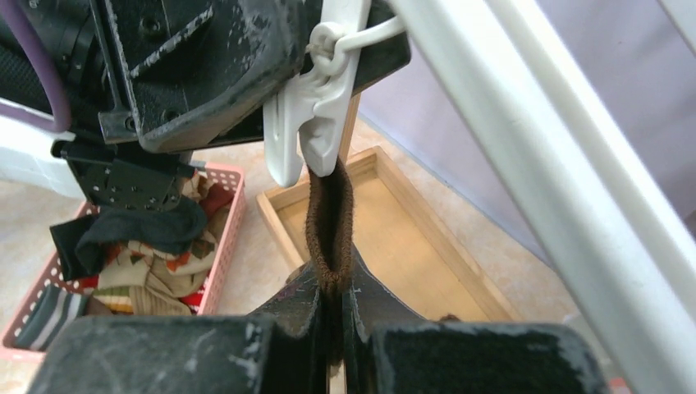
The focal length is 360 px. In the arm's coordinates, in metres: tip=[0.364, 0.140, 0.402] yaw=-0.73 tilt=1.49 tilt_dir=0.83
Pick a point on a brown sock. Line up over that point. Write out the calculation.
Brown sock: at (329, 213)
Going straight down, the gripper lands at: (338, 248)
Error right in the image ~ -0.005 m
Error up in the image ~ -0.005 m (measured parallel to the ground, though from here the point appears above the landing spot)
Image right, in the arm's axes = (cos(yaw), sin(yaw)) = (cos(-0.73), sin(-0.73)) = (0.745, -0.667)
Image up, in the arm's axes = (-sin(yaw), cos(yaw)) = (0.667, 0.745)
Move = error right * image right + error up * image up = -0.005 * (0.745, -0.667) + (-0.005) * (0.667, 0.745) = (-0.007, 0.000) m
New position = tip + move = (0.364, 0.140) + (-0.007, 0.000) = (0.357, 0.140) m
Length of the move = sqrt((-0.007)**2 + 0.000**2) = 0.007 m
Already lined up (within 0.02 m)? 0.007 < 0.02, so yes
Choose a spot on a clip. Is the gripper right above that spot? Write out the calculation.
Clip: at (305, 111)
Going straight down, the gripper lands at: (338, 248)
Error right in the image ~ -0.014 m
Error up in the image ~ -0.003 m
Image right, in the arm's axes = (cos(yaw), sin(yaw)) = (cos(-0.73), sin(-0.73)) = (0.745, -0.667)
Image up, in the arm's axes = (-sin(yaw), cos(yaw)) = (0.667, 0.745)
Move = error right * image right + error up * image up = -0.014 * (0.745, -0.667) + (-0.003) * (0.667, 0.745) = (-0.012, 0.007) m
New position = tip + move = (0.364, 0.140) + (-0.012, 0.007) = (0.352, 0.147) m
Length of the move = sqrt((-0.012)**2 + 0.007**2) = 0.014 m
Lined up (within 0.02 m)? 0.014 < 0.02, so yes
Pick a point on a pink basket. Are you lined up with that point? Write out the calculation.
Pink basket: at (226, 176)
Going straight down, the gripper lands at: (338, 248)
Error right in the image ~ -0.151 m
Error up in the image ~ 0.282 m
Image right, in the arm's axes = (cos(yaw), sin(yaw)) = (cos(-0.73), sin(-0.73)) = (0.745, -0.667)
Image up, in the arm's axes = (-sin(yaw), cos(yaw)) = (0.667, 0.745)
Move = error right * image right + error up * image up = -0.151 * (0.745, -0.667) + 0.282 * (0.667, 0.745) = (0.076, 0.311) m
New position = tip + move = (0.364, 0.140) + (0.076, 0.311) = (0.440, 0.451) m
Length of the move = sqrt(0.076**2 + 0.311**2) = 0.320 m
Lined up (within 0.02 m)? 0.320 >= 0.02, so no
